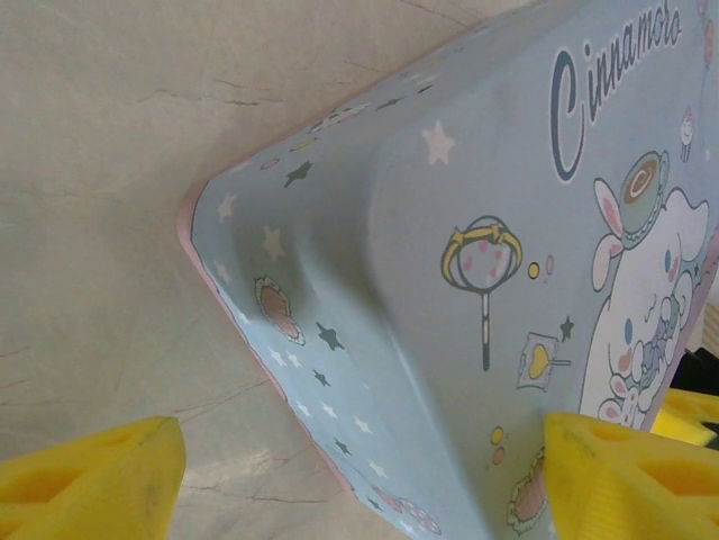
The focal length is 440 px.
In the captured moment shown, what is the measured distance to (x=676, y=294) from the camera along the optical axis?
0.473 feet

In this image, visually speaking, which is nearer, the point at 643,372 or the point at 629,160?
the point at 629,160

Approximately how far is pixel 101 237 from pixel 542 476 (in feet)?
0.359

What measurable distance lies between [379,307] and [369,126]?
0.031 metres

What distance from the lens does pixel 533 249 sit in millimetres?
81

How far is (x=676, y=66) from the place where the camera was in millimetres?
119

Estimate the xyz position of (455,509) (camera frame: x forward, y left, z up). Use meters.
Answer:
(0.084, -0.020, -0.045)

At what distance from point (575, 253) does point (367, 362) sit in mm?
52

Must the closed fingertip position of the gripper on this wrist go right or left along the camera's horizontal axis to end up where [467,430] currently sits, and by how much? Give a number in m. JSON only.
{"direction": "right", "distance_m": 0.018}

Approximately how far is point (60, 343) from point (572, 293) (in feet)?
0.369

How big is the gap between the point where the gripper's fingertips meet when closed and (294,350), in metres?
0.023

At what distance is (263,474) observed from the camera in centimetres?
13.5

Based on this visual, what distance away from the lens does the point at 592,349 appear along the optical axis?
0.338 ft

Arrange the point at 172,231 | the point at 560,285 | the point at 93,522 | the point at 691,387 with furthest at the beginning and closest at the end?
the point at 691,387 > the point at 172,231 > the point at 560,285 > the point at 93,522

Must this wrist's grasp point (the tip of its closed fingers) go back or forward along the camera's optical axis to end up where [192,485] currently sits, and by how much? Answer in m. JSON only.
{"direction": "forward", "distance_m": 0.027}

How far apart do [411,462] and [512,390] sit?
2.4cm

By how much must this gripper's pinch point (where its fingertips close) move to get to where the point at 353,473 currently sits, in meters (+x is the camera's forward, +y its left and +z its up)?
(0.034, 0.001, -0.023)

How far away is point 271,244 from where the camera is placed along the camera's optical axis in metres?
0.075

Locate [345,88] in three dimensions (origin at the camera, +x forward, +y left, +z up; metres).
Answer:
(0.142, 0.002, 0.059)

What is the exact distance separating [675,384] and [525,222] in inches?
7.89

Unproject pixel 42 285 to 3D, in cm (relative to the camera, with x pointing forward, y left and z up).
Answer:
(9.4, 6.7, -0.3)

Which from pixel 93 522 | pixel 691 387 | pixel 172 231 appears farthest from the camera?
pixel 691 387

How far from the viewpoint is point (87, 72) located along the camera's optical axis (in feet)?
0.315

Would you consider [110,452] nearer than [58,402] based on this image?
Yes

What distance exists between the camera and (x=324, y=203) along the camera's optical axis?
0.210ft

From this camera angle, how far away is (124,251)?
0.104 m

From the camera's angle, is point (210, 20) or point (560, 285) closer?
point (560, 285)
